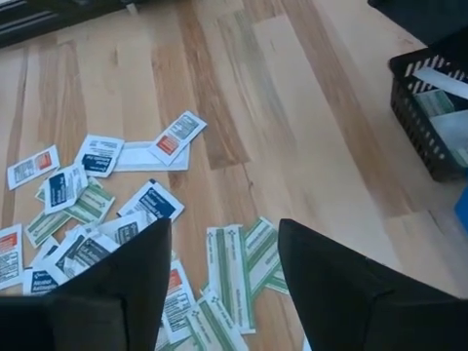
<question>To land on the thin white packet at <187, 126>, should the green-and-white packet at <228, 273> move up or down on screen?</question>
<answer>Up</answer>
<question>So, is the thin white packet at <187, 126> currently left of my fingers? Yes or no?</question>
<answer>Yes</answer>
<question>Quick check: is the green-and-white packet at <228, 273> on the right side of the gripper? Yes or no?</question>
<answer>Yes</answer>
